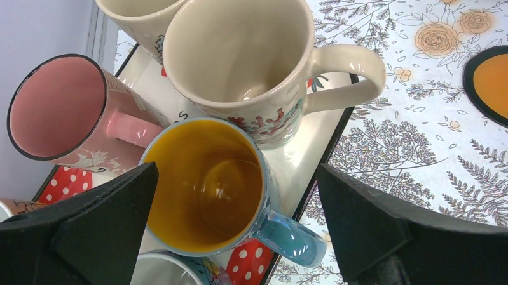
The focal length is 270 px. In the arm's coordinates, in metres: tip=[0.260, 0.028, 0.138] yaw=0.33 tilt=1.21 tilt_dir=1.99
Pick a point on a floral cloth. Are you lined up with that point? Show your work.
Floral cloth: pixel (423, 148)
Spot straight below the gripper: (264, 194)
Gap right in the image ~ 0.148 m
Gap up in the image ~ 0.041 m
Image right, in the arm's axes = (cos(yaw), sin(yaw)) = (cos(0.33), sin(0.33)) = (0.946, 0.324)
Image up, in the arm's axes = (-sin(yaw), cos(yaw)) = (-0.324, 0.946)
Move = gap right * image right + gap up * image up = 0.148 * (0.946, 0.324) + 0.041 * (-0.324, 0.946) = (0.127, 0.087) m
Goal = tip + move = (0.260, 0.028) + (0.127, 0.087) = (0.387, 0.115) m
Length of the move = sqrt(0.127**2 + 0.087**2) = 0.154 m
Lined up (within 0.02 m)? 0.154 >= 0.02, so no
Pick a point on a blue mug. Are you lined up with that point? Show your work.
Blue mug: pixel (215, 208)
Spot straight below the gripper: (264, 194)
Gap right in the image ~ -0.048 m
Gap up in the image ~ -0.012 m
Image right, in the arm's axes = (cos(yaw), sin(yaw)) = (cos(0.33), sin(0.33)) = (0.946, 0.324)
Image up, in the arm's axes = (-sin(yaw), cos(yaw)) = (-0.324, 0.946)
Move = gap right * image right + gap up * image up = -0.048 * (0.946, 0.324) + (-0.012) * (-0.324, 0.946) = (-0.042, -0.027) m
Goal = tip + move = (0.260, 0.028) + (-0.042, -0.027) = (0.218, 0.001) m
Length of the move = sqrt((-0.042)**2 + (-0.027)**2) = 0.050 m
Lined up (within 0.02 m)? 0.050 >= 0.02, so no
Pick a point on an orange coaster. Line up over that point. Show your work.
Orange coaster: pixel (486, 67)
Spot straight below the gripper: (264, 194)
Gap right in the image ~ 0.217 m
Gap up in the image ~ 0.117 m
Image right, in the arm's axes = (cos(yaw), sin(yaw)) = (cos(0.33), sin(0.33)) = (0.946, 0.324)
Image up, in the arm's axes = (-sin(yaw), cos(yaw)) = (-0.324, 0.946)
Move = gap right * image right + gap up * image up = 0.217 * (0.946, 0.324) + 0.117 * (-0.324, 0.946) = (0.167, 0.181) m
Goal = tip + move = (0.260, 0.028) + (0.167, 0.181) = (0.427, 0.209) m
Length of the move = sqrt(0.167**2 + 0.181**2) = 0.246 m
Lined up before the move (within 0.02 m)? 0.246 >= 0.02, so no
